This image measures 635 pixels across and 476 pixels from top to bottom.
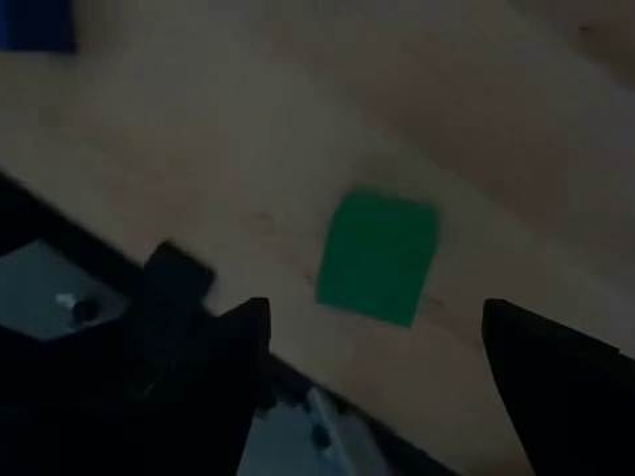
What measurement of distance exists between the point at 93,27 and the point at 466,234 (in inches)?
5.59

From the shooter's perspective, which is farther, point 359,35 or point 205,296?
point 205,296

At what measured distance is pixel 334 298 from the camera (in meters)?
0.122

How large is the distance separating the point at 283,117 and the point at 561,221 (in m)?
0.093

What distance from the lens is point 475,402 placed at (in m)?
0.162

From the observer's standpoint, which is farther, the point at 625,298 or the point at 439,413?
the point at 439,413

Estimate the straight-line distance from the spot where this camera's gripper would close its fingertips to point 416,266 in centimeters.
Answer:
1.6

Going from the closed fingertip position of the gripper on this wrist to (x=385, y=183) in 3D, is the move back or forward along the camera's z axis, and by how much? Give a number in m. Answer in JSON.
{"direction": "forward", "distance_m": 0.030}

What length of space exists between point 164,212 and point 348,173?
0.248 feet

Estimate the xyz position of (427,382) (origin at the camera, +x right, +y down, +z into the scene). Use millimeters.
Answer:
(43, 56, 165)

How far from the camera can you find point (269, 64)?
0.135 metres

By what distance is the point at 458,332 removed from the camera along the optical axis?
0.152m

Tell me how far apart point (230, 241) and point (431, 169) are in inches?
3.12

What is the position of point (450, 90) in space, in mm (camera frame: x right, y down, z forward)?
(38, -42, 122)

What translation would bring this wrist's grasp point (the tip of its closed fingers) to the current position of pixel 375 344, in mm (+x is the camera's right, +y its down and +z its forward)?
(6, 22, 57)

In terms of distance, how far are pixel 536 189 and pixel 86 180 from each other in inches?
6.47

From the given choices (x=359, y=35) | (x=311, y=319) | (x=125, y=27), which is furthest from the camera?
(x=311, y=319)

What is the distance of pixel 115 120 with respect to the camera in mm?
159

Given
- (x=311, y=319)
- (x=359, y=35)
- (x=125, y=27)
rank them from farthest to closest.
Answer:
(x=311, y=319), (x=125, y=27), (x=359, y=35)

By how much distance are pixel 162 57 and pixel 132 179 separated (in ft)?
0.157

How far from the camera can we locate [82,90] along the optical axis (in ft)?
0.518

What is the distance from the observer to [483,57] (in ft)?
0.381

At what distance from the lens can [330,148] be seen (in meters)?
0.139

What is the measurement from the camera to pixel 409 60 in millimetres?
122

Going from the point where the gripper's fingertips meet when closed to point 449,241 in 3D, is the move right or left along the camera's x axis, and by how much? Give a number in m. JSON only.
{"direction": "right", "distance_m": 0.027}

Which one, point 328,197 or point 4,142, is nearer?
point 328,197

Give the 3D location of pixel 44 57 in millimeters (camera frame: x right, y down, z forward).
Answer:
(-97, -64, 157)
